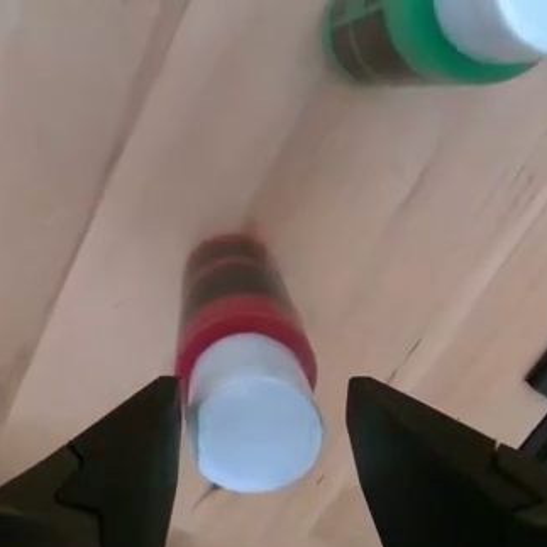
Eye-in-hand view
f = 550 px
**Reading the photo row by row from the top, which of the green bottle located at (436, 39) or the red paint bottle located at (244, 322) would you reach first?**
the green bottle

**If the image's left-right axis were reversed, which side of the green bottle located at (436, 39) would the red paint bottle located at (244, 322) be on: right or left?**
right

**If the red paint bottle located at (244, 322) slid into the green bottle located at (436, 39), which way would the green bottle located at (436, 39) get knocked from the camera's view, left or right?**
right

